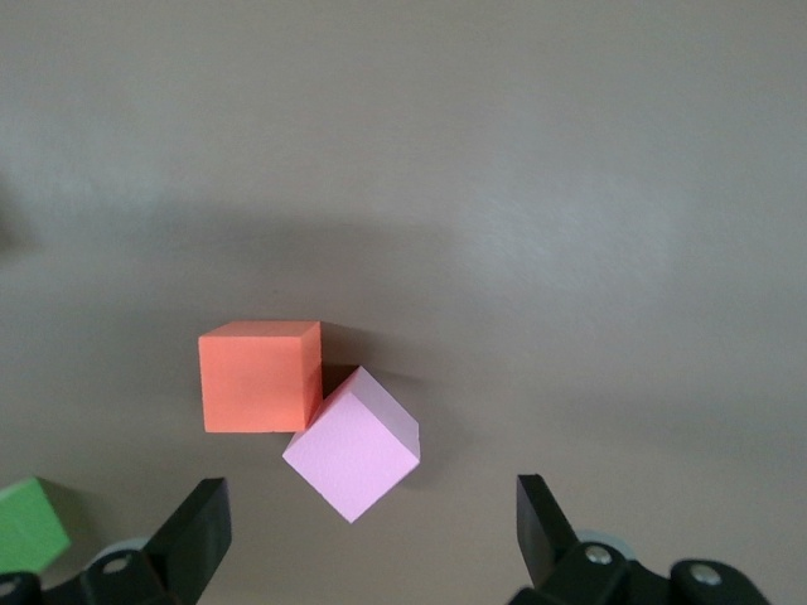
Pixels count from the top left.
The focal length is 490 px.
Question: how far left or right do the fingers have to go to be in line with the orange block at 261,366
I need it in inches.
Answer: 2.9 left

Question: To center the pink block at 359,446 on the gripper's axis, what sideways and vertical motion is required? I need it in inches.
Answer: 0.6 left / 1.6 down

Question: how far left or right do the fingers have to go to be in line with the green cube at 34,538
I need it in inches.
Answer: 10.1 left

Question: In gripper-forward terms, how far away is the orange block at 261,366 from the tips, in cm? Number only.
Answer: 12.8

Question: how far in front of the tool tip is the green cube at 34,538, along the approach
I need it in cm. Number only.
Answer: 17.5

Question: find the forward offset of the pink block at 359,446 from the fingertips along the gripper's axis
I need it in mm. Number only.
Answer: 123

